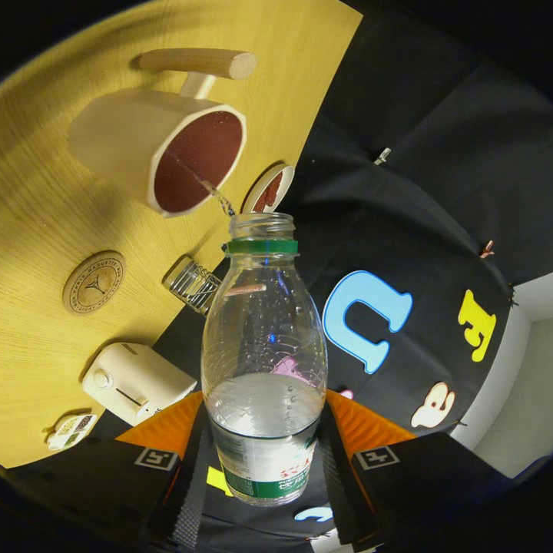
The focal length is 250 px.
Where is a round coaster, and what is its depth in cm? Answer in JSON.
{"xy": [88, 289], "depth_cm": 23.4}
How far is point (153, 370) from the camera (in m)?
0.353
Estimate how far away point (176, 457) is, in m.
0.065
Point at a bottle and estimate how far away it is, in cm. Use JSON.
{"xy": [263, 362], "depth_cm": 9.5}
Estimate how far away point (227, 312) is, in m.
0.100
